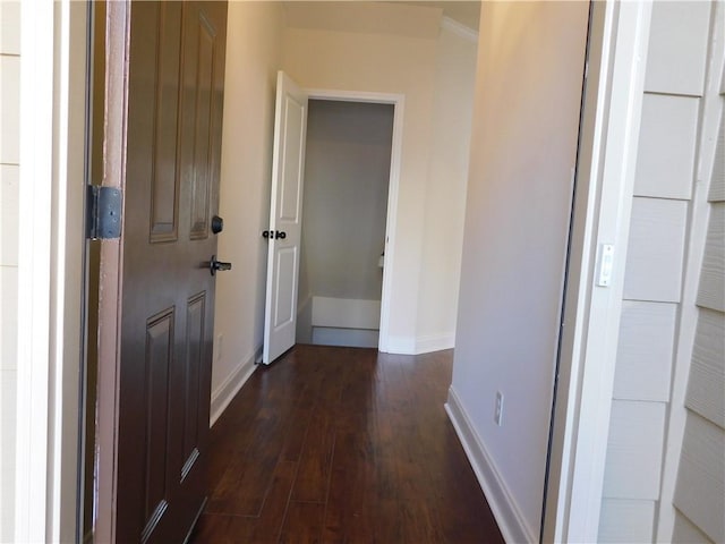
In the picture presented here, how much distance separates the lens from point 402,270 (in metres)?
4.00

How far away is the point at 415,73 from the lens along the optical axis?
12.7 ft

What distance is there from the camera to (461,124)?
4.18 metres

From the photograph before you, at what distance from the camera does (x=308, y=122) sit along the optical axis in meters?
5.23

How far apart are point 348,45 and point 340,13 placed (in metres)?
0.25

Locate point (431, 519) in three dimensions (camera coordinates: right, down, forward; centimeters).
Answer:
(26, 93, 175)

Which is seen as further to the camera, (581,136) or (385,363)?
(385,363)

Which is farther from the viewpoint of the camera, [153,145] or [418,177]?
[418,177]

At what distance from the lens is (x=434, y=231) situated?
4180 mm

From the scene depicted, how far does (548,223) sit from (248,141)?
2000 mm

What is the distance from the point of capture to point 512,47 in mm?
1958

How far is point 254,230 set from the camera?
3121 millimetres

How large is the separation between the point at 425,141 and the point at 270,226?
5.00 ft

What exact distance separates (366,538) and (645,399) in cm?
106

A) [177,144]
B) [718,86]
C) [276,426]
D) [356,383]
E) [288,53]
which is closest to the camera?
[718,86]

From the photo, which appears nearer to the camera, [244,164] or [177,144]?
[177,144]

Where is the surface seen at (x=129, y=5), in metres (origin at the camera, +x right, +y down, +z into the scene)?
(-0.44, -0.50, 0.87)

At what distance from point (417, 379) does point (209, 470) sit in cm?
183

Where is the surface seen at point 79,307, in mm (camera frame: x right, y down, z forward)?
(-549, 69, 903)

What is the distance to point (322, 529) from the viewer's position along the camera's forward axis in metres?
1.64

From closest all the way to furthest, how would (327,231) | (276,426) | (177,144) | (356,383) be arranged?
(177,144) < (276,426) < (356,383) < (327,231)

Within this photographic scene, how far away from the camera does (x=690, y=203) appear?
101cm

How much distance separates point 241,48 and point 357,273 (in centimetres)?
325
